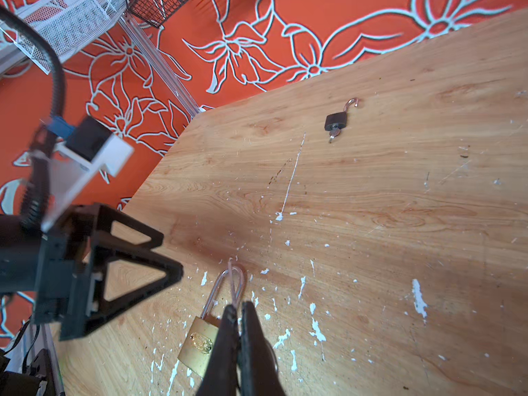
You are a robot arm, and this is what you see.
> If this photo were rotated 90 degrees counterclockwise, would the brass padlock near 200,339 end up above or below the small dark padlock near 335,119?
below
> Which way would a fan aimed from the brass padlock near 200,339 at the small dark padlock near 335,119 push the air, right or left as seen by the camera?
right
